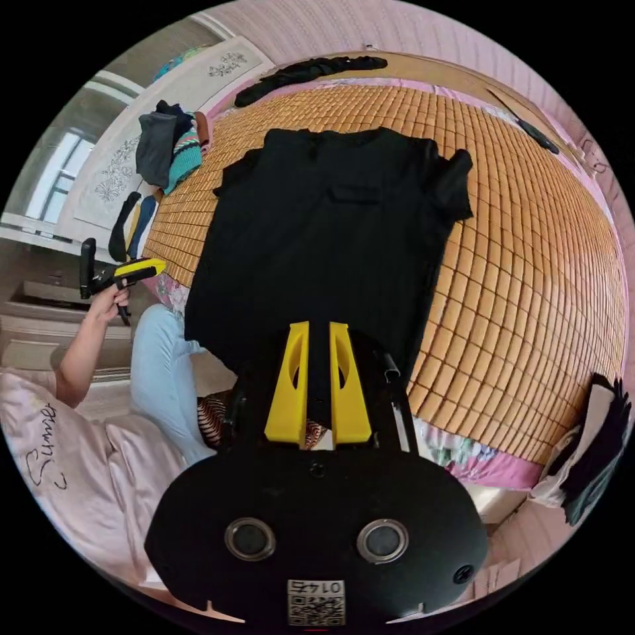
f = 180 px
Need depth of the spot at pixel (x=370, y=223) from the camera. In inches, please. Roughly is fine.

10

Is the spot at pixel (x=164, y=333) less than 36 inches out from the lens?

Yes

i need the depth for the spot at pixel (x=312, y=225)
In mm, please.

274

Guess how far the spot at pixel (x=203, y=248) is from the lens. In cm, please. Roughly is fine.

36

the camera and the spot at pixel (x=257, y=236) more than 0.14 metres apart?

Yes

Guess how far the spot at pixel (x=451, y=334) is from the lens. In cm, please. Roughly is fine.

20

